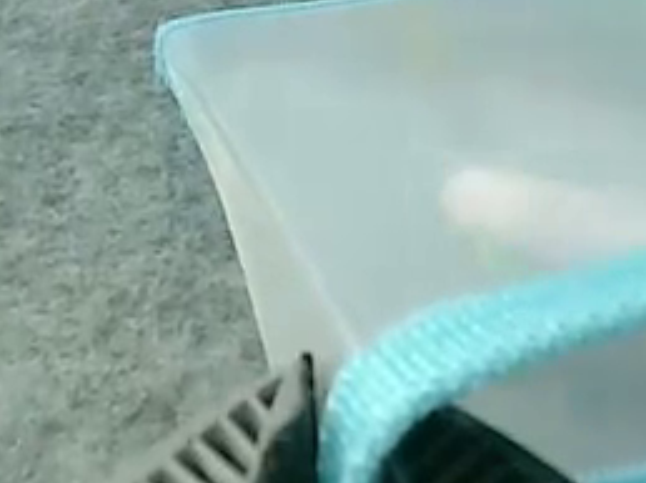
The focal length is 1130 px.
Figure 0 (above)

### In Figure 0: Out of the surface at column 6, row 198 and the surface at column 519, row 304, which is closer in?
the surface at column 519, row 304

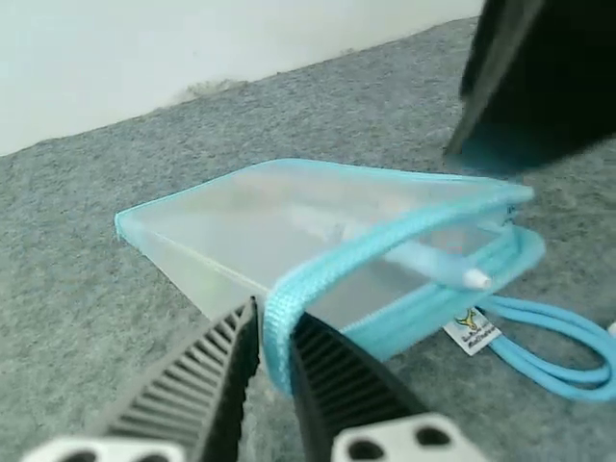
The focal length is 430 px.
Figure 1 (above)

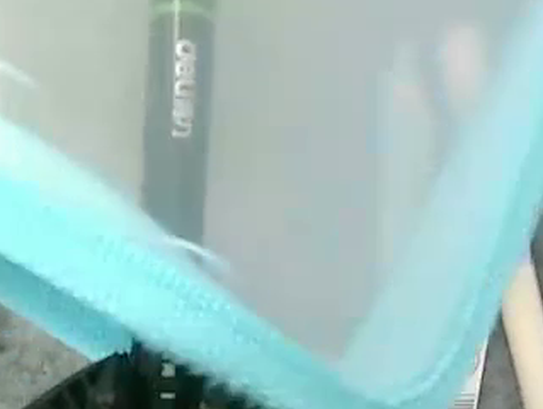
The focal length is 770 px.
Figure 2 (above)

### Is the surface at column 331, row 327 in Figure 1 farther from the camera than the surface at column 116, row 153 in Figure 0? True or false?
false

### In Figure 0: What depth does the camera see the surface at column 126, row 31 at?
0.327 m

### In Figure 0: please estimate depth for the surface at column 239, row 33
0.304 m

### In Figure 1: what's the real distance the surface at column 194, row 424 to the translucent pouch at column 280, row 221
0.189 m

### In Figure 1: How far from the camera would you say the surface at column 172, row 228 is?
0.272 m

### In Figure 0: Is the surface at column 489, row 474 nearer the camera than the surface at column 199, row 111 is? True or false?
true

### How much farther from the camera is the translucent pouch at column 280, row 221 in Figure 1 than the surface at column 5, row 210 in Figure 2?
0.144 m

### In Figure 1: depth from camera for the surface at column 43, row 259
0.293 m

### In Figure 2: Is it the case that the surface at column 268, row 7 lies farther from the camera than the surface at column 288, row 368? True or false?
true

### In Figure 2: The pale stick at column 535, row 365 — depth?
0.246 m

